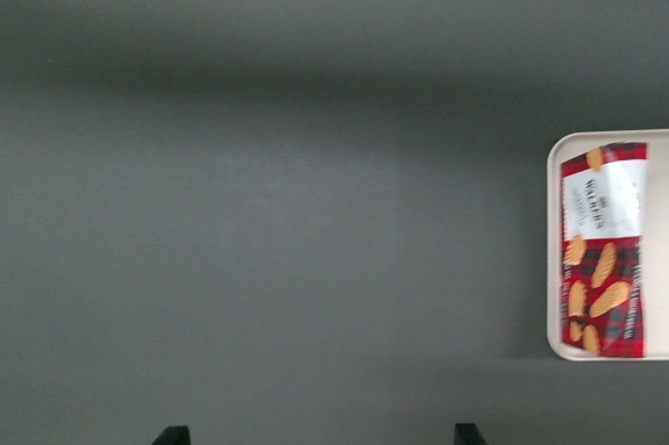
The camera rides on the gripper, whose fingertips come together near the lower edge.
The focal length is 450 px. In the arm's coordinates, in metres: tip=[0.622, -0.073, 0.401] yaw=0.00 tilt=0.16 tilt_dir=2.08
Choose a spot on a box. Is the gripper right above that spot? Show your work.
Box: at (603, 249)
Going straight down, the gripper lands at: (367, 318)
Error right in the image ≈ 0.246 m
Error up in the image ≈ 0.078 m
Image right, in the arm's axes = (cos(yaw), sin(yaw)) = (cos(0.00), sin(0.00)) = (1.000, 0.000)
Image up, in the arm's axes = (-sin(yaw), cos(yaw)) = (0.000, 1.000)
Move = error right × image right + error up × image up = 0.246 × (1.000, 0.000) + 0.078 × (0.000, 1.000) = (0.246, 0.078) m
Target = tip + move = (0.622, -0.073) + (0.246, 0.078) = (0.868, 0.005) m
Length of the move = √(0.246² + 0.078²) = 0.258 m
Lined up (within 0.02 m)? 0.258 ≥ 0.02, so no
